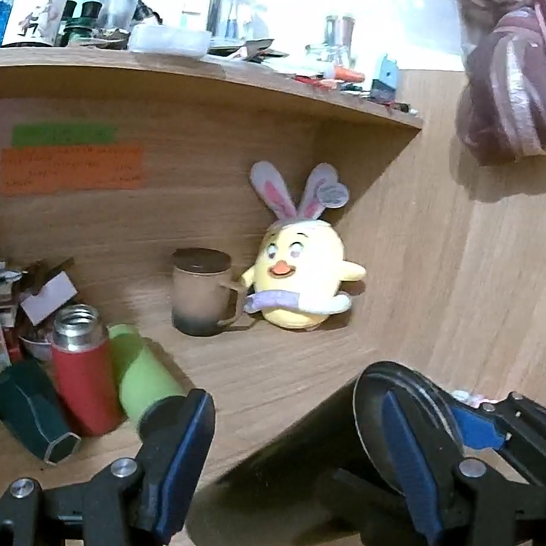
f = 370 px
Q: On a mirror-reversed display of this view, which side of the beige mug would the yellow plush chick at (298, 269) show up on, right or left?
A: left
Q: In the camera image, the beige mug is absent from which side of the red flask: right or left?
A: left
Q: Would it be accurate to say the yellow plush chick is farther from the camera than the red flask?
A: yes
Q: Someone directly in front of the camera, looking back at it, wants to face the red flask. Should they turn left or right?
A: right
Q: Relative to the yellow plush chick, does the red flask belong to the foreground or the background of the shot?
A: the foreground
